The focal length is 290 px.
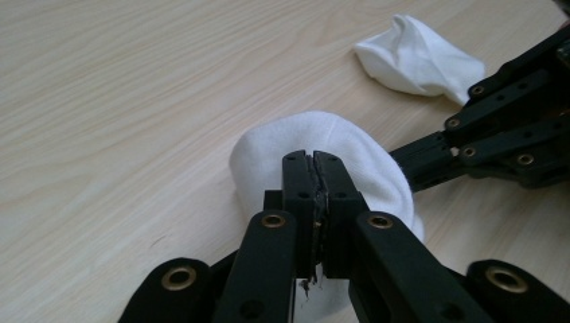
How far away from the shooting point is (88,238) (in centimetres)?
15.1

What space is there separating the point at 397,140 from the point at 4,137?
10.01 inches

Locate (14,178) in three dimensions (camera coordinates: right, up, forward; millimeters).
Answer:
(-155, -9, 165)

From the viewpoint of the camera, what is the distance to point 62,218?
0.16 m

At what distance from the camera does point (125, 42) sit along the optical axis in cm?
23.7

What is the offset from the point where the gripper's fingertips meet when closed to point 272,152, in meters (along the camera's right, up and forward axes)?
(-0.014, 0.011, -0.014)

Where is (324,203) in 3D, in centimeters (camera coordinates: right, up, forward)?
(1.0, -1.1, 7.8)

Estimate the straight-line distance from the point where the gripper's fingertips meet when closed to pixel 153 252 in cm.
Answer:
9.5

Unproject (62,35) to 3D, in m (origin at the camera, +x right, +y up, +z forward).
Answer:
(-0.181, 0.102, 0.235)

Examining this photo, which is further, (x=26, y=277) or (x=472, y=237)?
(x=472, y=237)

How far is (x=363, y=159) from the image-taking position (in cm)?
9.6

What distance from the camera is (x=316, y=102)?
8.68 inches

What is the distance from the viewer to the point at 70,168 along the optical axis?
172 millimetres

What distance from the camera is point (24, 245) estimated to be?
0.15m

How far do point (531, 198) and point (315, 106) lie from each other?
157 mm

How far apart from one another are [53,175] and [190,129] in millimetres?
82

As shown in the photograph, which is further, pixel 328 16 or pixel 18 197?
pixel 328 16

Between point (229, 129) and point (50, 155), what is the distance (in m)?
0.11

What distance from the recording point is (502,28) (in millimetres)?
304

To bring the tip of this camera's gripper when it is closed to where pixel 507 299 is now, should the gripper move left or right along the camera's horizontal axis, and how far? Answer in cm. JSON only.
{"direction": "right", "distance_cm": 2.9}

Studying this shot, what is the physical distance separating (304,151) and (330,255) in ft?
0.11

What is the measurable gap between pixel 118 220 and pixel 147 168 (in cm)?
3.4

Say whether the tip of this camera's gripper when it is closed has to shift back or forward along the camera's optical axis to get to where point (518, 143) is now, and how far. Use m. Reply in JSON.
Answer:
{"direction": "forward", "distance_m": 0.021}

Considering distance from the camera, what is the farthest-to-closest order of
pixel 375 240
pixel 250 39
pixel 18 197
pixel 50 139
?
pixel 250 39
pixel 50 139
pixel 18 197
pixel 375 240

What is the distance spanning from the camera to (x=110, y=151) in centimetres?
18.1

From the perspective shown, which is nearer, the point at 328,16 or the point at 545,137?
the point at 545,137

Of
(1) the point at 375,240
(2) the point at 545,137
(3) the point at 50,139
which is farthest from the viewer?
(3) the point at 50,139
